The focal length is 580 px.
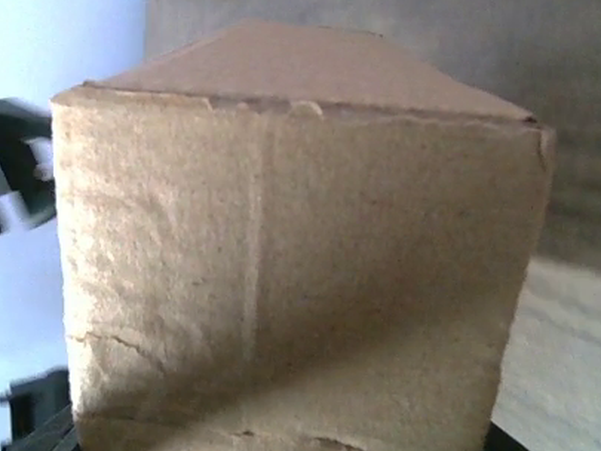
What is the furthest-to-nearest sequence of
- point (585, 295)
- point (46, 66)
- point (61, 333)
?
point (61, 333)
point (46, 66)
point (585, 295)

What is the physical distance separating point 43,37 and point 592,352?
2.352 feet

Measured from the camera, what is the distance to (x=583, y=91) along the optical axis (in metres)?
0.191

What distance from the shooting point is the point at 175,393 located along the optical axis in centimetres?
7.1

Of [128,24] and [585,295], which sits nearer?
[585,295]

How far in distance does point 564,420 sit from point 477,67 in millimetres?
132

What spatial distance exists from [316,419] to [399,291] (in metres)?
0.020

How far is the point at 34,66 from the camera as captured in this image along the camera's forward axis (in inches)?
27.73

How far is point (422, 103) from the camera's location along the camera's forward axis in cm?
6.2

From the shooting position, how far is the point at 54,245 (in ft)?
2.475

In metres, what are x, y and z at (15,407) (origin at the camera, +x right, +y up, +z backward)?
(-0.239, -0.153, -0.468)

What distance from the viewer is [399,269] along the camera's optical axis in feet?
0.212

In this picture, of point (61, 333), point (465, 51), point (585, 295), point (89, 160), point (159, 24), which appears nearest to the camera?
point (89, 160)

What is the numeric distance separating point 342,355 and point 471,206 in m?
0.022

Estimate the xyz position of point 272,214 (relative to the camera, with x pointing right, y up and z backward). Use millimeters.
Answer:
(-3, 1, -63)

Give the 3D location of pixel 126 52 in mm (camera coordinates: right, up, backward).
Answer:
(-231, 230, -754)

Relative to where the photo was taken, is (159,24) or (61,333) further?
(61,333)

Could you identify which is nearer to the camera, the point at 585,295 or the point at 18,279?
the point at 585,295

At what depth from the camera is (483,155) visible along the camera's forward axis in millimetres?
59

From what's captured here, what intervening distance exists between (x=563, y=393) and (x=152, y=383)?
0.169 meters

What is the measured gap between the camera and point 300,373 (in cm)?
6.9

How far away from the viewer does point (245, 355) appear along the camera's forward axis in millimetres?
69

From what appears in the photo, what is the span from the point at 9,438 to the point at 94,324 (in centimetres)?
46.6
